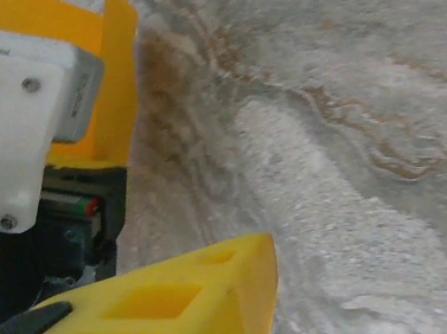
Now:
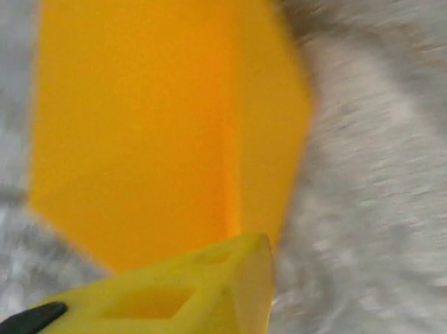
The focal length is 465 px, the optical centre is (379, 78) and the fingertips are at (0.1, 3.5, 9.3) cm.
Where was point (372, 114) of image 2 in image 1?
[292, 163]
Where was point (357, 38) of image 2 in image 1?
[282, 100]
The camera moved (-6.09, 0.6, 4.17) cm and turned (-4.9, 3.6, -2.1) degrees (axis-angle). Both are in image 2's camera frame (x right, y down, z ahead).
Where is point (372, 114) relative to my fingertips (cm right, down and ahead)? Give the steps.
Match in image 1: (292, 163)
Lens distortion: small
Without the rotation = (292, 163) rotated by (4.9, -3.6, 2.1) degrees = (260, 120)
Disparity in x = 260 − 372 = -112 px
Pixels from centre = 260 − 379 = -119 px
Depth = (focal length × move right − pixels from centre × move ahead) / disparity = (465 × (-6.09) − (-119) × 4.17) / (-112) = (-2831.85 − (-496.23)) / (-112) = -2335.62 / (-112) = 20.9 cm
Right of the camera = (x − centre x) × depth / focal length = (372 − 379) × 20.9 / 465 = -0.3 cm
Down from the camera = (y − centre y) × depth / focal length = (114 − 78) × 20.9 / 465 = 1.6 cm
From the fingertips = (right, down, depth) − fingertips = (-0.3, 1.6, 20.9) − (0.1, 3.5, 9.3) = (-0.4, -1.9, 11.6) cm
Between the fingers? no
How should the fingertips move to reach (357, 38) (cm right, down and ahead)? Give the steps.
Match in image 1: (282, 100)
Lens distortion: small
Without the rotation = (282, 100) rotated by (4.9, -3.6, 2.1) degrees = (251, 56)
Disparity in x = 251 − 357 = -106 px
Pixels from centre = 251 − 379 = -128 px
Depth = (focal length × move right − pixels from centre × move ahead) / disparity = (465 × (-6.09) − (-128) × 4.17) / (-106) = (-2831.85 − (-533.76)) / (-106) = -2298.09 / (-106) = 21.7 cm
Right of the camera = (x − centre x) × depth / focal length = (357 − 379) × 21.7 / 465 = -1.0 cm
Down from the camera = (y − centre y) × depth / focal length = (38 − 78) × 21.7 / 465 = -1.9 cm
From the fingertips = (right, down, depth) − fingertips = (-1.0, -1.9, 21.7) − (0.1, 3.5, 9.3) = (-1.1, -5.4, 12.4) cm
Between the fingers? no
